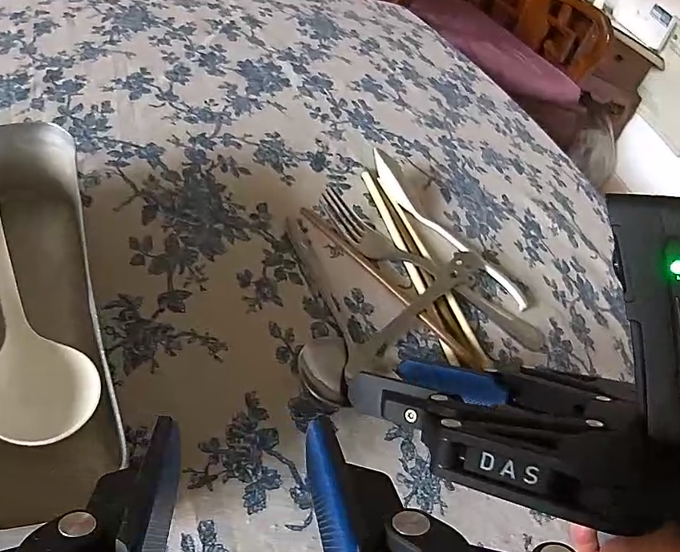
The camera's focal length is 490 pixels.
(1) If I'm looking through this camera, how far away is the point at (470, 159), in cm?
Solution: Roughly 44.8 centimetres.
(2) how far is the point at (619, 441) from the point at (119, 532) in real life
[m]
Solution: Roughly 0.142 metres.
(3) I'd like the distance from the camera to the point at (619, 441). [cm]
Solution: Roughly 13.2 centimetres.
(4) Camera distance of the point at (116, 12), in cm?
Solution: Roughly 44.9 centimetres.
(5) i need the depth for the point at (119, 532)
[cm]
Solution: Roughly 7.1 centimetres.
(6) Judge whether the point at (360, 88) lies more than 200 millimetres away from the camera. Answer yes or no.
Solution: Yes.
